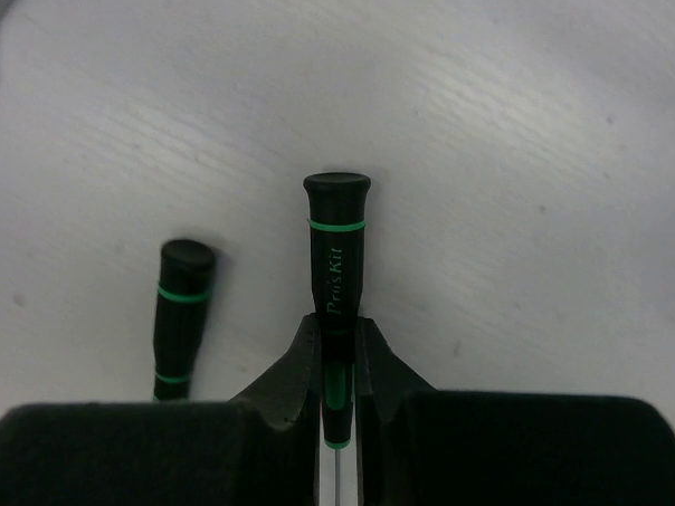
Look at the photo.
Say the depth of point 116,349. 16.3 cm
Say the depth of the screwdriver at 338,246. 12.7 cm
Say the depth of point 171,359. 14.9 cm
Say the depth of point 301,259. 14.7 cm
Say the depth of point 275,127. 13.3 cm
